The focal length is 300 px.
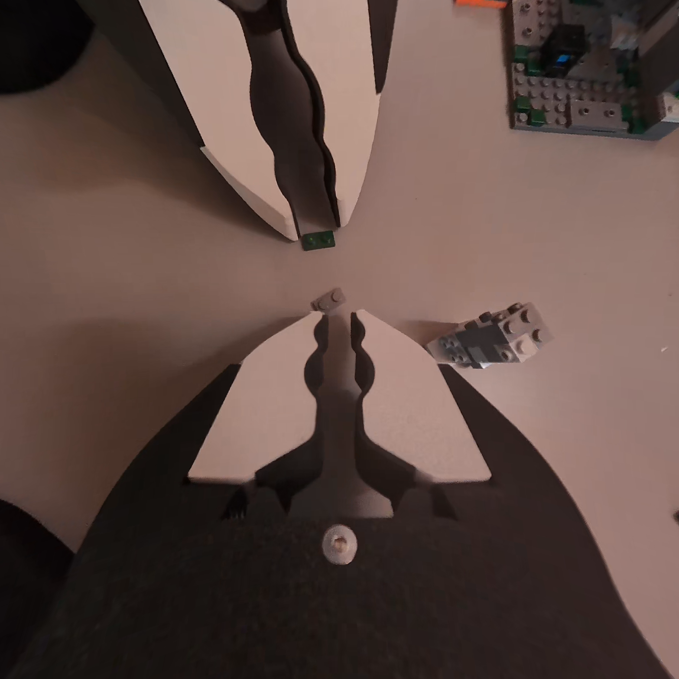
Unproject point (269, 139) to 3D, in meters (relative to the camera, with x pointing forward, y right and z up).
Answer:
(0.161, -0.039, 0.109)

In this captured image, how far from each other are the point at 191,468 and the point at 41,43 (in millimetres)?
218

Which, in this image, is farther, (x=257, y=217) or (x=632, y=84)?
(x=632, y=84)

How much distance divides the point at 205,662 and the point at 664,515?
0.770 feet

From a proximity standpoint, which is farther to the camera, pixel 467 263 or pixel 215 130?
pixel 467 263

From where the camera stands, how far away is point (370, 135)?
121 millimetres

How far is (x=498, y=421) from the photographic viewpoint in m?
0.08

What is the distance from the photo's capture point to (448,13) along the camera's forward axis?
178 mm

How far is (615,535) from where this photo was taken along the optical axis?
0.16m

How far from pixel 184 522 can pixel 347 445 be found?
102 millimetres

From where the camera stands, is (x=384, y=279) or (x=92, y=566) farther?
(x=384, y=279)

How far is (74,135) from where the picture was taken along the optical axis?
0.15 meters

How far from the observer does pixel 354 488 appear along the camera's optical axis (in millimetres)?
150

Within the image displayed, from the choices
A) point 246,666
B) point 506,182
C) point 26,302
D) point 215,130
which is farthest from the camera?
point 506,182

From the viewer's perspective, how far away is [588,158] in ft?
0.58

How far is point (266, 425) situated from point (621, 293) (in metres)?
0.21

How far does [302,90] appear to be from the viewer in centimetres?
16.5

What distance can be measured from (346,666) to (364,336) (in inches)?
3.23

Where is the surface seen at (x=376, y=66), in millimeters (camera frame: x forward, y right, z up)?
(106, 13, 99)

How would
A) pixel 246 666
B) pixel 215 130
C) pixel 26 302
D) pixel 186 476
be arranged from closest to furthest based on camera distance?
pixel 246 666, pixel 186 476, pixel 215 130, pixel 26 302

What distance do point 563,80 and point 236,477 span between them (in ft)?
0.88

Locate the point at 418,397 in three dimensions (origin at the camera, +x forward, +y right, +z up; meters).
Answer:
(0.083, 0.022, -0.016)

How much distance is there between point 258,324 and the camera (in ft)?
0.50
